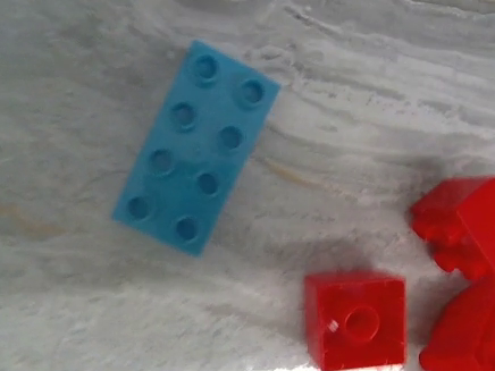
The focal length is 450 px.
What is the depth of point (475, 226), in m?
0.147
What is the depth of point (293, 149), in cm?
16.7
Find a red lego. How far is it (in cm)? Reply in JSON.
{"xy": [477, 234], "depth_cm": 14.7}
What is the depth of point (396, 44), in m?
0.169
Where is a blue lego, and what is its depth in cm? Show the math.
Pixel: (212, 115)
Endpoints: (155, 237), (238, 62)
Apparent size = √((238 - 155)² + (237 - 62)²) = 194 px
Actual size ≈ 6.2 cm
Depth = focal length · actual size / apparent size = 450 · 6.2 / 194 = 14.4 cm
